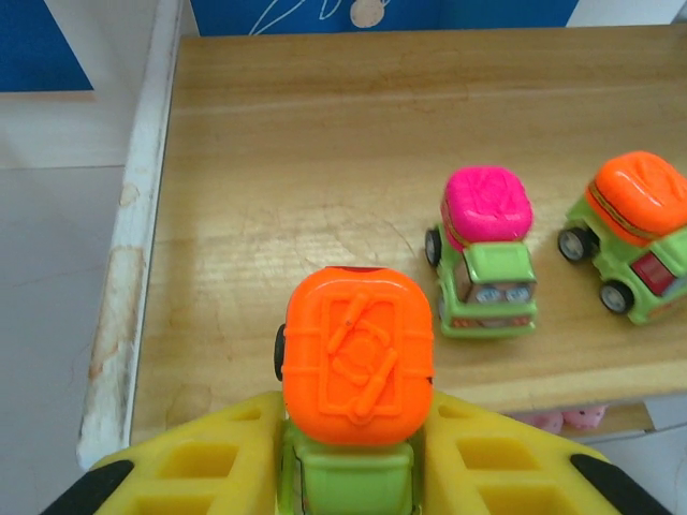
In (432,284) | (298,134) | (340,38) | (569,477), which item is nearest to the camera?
(569,477)

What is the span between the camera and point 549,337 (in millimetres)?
143

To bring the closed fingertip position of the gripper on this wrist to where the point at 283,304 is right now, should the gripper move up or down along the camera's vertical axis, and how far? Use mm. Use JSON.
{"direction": "up", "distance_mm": 19}

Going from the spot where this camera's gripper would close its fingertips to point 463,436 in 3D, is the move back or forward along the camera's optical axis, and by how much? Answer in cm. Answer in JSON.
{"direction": "back", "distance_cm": 2.3}

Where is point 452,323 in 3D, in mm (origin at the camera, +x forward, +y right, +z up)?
(131, 34, -21)

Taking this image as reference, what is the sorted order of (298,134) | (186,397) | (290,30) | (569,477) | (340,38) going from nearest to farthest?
(569,477), (186,397), (298,134), (340,38), (290,30)

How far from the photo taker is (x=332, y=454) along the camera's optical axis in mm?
69

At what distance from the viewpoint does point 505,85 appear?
0.683 feet

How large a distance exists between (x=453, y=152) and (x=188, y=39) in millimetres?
147

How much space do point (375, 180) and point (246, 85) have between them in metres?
0.08

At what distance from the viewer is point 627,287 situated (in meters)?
0.14

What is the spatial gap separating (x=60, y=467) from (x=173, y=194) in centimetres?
39.4

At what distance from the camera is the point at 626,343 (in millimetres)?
143

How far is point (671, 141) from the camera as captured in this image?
0.636 feet

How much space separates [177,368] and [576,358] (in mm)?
130

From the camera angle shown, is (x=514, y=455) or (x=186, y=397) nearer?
(x=514, y=455)

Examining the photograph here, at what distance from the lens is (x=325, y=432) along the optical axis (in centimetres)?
6.6

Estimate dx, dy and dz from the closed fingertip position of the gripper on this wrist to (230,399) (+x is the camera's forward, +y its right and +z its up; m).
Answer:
(0.035, -0.036, -0.009)

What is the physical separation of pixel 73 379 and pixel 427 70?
467mm

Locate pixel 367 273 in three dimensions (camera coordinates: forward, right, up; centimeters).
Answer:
(7.3, 0.4, -0.3)

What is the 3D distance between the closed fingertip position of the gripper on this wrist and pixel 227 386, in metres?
0.05

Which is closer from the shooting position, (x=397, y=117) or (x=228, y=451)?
(x=228, y=451)

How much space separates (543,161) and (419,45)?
9.2 centimetres

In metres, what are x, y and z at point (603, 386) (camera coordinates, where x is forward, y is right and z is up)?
(0.136, 0.084, -0.042)

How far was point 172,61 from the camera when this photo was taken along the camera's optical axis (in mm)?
170

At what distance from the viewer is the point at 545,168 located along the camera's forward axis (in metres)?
0.18

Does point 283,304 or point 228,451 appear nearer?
point 228,451
